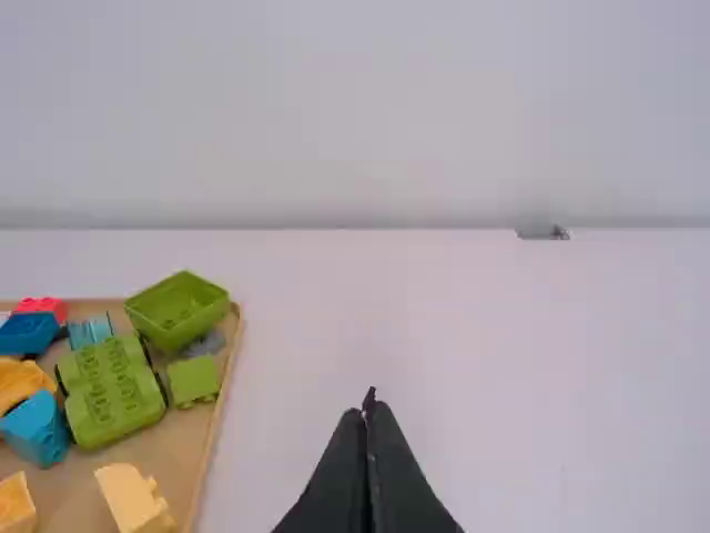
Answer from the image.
### Need to know how much deeper point (564,235) is than the blue block at (36,429). Tell me briefly.
Roughly 11.8 in.

### What's the distance between the blue block at (36,429) and point (312,412)? Tell me briefly.
Estimated: 6.9 in.

### Depth-wise, how much farther is point (578,238) than point (312,412)? Tell me briefly.
9.2 in, approximately.

### What's the distance from my viewpoint to point (345,239)? Tell me briefly.
Somewhere near 21.5 in.

### Which has more distance from the camera: point (671,290) or point (254,381)? Tell me briefly.
Looks like point (671,290).

### camera to point (313,30) distance pls
Answer in a sentence.
That's 18.5 in.

